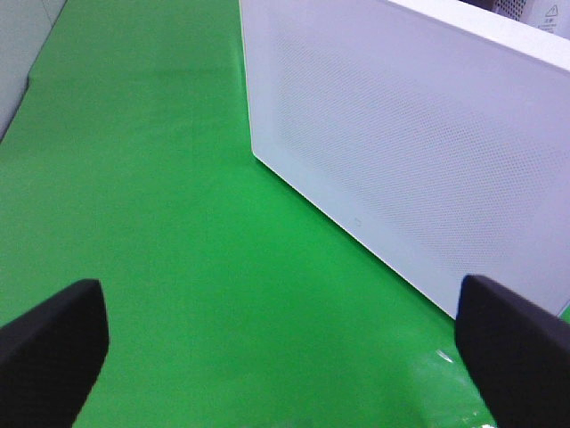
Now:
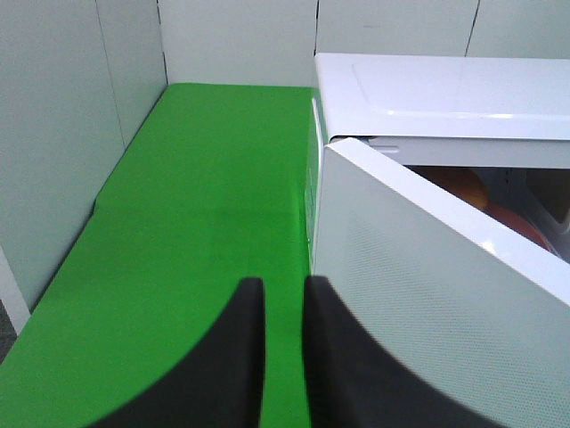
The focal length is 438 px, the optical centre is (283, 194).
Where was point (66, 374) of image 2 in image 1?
[27, 218]
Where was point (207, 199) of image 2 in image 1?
[145, 62]
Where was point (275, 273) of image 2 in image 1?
[220, 119]
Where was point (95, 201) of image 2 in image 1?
[29, 76]
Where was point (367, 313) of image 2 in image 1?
[298, 116]
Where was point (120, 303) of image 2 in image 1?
[70, 159]
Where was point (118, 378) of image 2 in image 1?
[79, 216]
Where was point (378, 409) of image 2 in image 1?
on the gripper
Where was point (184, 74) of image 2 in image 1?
out of view
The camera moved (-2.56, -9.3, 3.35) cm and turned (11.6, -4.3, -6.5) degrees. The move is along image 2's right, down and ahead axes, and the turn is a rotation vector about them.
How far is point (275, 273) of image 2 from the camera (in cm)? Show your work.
Same point in image 1: (220, 119)
Lens distortion: small
Corrected for the turn = (220, 119) rotated by (-11.6, 4.3, 6.5) degrees = (258, 204)
Disparity in y = 204 - 273 = -69 px
Pixels from centre = 204 - 194 = 10 px
Depth = (focal length * move down - pixels from centre * move ahead) / disparity = (438 * (-9.3) - 10 * 3.35) / (-69) = (-4073.4 - 33.5) / (-69) = -4106.9 / (-69) = 59.5 cm
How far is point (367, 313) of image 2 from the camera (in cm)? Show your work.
Same point in image 1: (298, 116)
Lens distortion: small
Corrected for the turn = (298, 116) rotated by (-11.6, 4.3, 6.5) degrees = (334, 209)
Disparity in y = 209 - 313 = -104 px
Pixels from centre = 209 - 194 = 15 px
Depth = (focal length * move down - pixels from centre * move ahead) / disparity = (438 * (-9.3) - 15 * 3.35) / (-104) = (-4073.4 - 50.25) / (-104) = -4123.65 / (-104) = 39.7 cm
